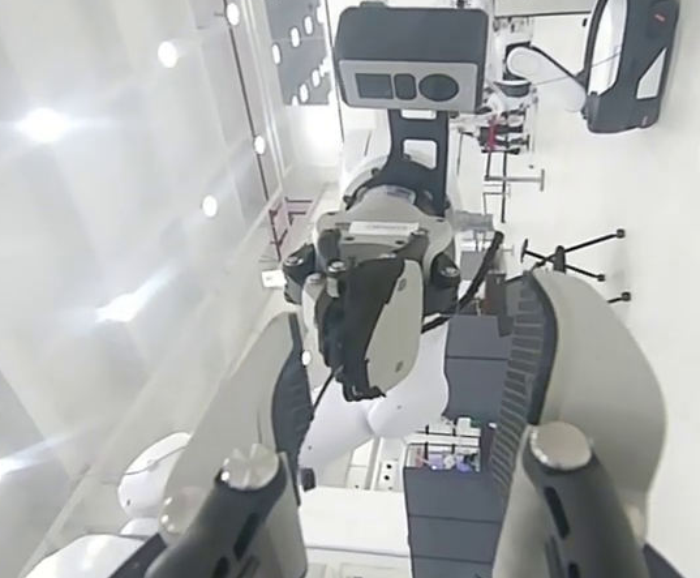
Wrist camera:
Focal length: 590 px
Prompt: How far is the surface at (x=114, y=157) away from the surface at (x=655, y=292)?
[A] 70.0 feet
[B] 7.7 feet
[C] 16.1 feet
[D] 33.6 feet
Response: C

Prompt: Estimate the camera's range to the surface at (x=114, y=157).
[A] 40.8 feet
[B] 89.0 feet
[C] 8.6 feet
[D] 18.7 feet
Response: D

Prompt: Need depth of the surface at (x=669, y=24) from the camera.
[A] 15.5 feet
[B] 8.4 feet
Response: B

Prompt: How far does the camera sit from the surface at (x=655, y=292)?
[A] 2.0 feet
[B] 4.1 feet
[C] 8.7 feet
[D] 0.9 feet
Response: C

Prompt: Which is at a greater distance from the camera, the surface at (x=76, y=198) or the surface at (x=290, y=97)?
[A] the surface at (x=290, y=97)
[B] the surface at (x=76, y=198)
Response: A

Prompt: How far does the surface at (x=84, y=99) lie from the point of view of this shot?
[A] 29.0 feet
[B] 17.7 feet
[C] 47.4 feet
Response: B

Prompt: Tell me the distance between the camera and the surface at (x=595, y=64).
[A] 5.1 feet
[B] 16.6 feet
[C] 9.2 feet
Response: C

